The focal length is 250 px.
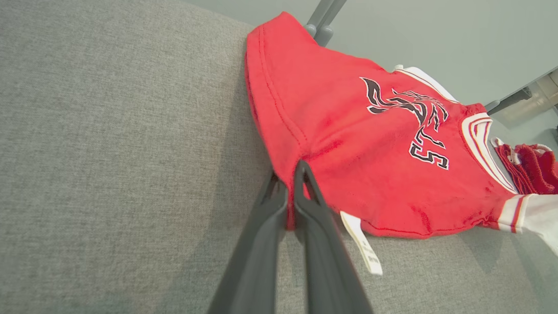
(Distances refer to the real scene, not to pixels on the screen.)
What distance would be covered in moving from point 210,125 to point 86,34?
0.351 feet

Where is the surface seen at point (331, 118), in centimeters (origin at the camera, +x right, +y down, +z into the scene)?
(4.0, -3.0, 18.9)

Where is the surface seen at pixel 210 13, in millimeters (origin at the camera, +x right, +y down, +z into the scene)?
(-67, -140, 237)

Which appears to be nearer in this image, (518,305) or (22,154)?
(22,154)

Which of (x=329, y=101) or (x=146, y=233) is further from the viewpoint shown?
(x=329, y=101)

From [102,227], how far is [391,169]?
219mm

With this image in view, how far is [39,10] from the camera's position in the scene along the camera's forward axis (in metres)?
0.160

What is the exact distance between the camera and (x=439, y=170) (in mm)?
263

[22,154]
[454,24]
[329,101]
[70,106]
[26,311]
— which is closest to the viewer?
[26,311]

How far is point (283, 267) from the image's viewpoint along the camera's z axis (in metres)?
0.153

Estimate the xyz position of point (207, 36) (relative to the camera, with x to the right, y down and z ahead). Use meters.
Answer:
(-0.064, -0.108, 0.220)

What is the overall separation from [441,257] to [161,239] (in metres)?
0.229

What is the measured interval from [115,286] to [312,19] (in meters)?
0.595

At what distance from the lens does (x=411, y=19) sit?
0.607 meters

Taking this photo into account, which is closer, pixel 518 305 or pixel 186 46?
pixel 186 46

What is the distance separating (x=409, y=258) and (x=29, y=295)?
9.29 inches

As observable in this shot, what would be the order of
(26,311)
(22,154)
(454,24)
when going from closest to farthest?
(26,311) → (22,154) → (454,24)

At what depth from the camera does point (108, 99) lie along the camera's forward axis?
0.499 ft

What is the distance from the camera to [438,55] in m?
0.734

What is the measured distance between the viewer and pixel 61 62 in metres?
0.150

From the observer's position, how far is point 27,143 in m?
0.124

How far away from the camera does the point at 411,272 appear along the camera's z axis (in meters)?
0.195

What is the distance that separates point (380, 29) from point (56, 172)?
70.5 cm
